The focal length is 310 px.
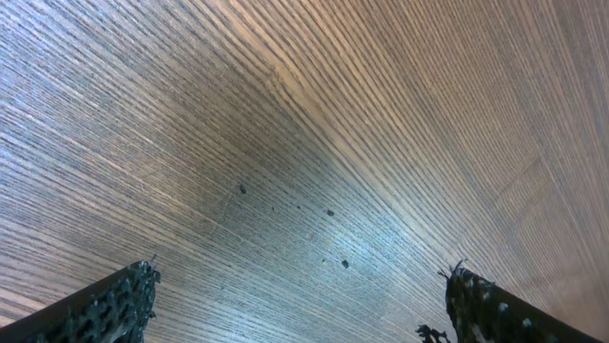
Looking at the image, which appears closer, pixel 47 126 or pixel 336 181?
pixel 47 126

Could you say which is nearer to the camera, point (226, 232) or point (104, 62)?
point (104, 62)

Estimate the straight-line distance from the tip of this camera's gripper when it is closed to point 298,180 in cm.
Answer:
5.6

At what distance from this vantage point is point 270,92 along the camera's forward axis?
124 millimetres

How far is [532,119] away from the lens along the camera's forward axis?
0.19 m

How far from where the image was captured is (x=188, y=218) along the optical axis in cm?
12.9

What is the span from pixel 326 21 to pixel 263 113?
0.146 ft

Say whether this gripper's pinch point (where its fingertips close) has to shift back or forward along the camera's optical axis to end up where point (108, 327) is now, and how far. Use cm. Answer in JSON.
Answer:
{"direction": "back", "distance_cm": 1.9}

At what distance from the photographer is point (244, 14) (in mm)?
111

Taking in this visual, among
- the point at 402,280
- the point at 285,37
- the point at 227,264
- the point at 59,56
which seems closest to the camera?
the point at 59,56

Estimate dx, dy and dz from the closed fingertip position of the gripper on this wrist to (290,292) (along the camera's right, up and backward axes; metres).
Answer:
(-0.007, -0.030, -0.069)

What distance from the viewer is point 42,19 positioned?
0.09 metres

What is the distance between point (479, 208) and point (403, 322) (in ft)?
0.30

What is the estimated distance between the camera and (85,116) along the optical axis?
0.339 ft

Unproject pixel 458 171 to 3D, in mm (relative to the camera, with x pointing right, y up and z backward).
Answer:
(89, 1, -179)

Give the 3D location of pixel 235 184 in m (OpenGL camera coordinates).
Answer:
(-0.030, -0.005, -0.132)

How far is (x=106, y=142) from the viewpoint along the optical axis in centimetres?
10.8

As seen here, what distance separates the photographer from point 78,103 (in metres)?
0.10

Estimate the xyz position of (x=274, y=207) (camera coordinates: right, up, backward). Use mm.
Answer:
(-14, -16, -142)

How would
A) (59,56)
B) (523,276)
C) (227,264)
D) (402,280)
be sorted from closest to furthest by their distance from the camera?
(59,56)
(227,264)
(402,280)
(523,276)

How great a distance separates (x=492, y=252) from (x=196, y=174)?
0.21 meters

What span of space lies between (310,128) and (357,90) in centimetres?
2.7

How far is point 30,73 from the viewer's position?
94mm

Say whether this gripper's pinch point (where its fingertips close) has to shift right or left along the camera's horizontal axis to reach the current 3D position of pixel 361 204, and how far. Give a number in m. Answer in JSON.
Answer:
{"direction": "right", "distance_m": 0.030}

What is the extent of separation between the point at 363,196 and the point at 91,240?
0.395 feet

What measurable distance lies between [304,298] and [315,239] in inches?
1.46

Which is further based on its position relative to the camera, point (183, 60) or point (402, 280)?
point (402, 280)
